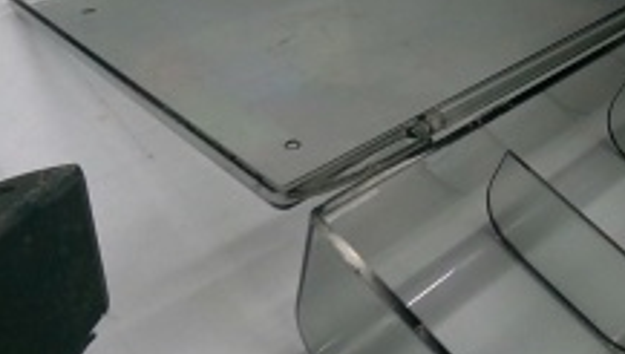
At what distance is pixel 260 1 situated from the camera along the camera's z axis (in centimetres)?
20.8

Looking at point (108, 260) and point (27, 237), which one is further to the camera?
point (108, 260)

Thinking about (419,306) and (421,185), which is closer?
(419,306)

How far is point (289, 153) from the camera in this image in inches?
6.54

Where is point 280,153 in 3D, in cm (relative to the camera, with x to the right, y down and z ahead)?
(-0.8, -0.6, 16.6)

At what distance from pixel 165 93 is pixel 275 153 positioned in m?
0.04

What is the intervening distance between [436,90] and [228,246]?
8.3 centimetres

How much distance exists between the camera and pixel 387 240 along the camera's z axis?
0.15 meters

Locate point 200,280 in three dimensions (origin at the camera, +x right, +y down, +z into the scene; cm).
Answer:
(-2.5, 2.3, 14.2)

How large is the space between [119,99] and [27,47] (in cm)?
3.0

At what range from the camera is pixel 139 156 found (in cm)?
16.1

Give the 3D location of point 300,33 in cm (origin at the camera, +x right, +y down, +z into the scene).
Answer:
(-0.3, -4.4, 20.1)

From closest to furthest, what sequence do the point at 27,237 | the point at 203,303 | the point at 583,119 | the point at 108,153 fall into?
the point at 27,237, the point at 203,303, the point at 108,153, the point at 583,119

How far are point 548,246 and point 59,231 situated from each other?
124 millimetres

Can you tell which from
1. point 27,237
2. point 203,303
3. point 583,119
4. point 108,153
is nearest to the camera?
point 27,237

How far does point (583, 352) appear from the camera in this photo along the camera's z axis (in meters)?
0.14

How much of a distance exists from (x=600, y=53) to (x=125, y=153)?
4.63 inches

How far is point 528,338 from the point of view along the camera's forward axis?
14.1 centimetres

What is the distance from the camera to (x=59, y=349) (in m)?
0.08

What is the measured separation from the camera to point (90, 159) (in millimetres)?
159

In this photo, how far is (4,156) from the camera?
0.16 metres

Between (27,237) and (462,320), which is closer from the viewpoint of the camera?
(27,237)
